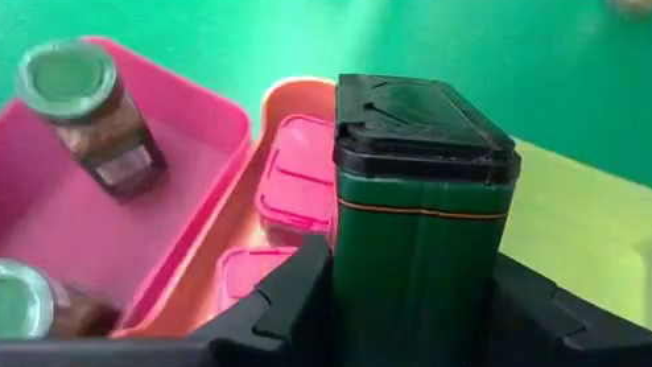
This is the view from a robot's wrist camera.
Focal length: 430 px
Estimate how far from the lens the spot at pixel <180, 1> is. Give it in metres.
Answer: 0.378 m
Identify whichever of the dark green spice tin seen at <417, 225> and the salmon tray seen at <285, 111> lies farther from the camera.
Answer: the salmon tray
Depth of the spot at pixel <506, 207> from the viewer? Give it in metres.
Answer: 0.069 m
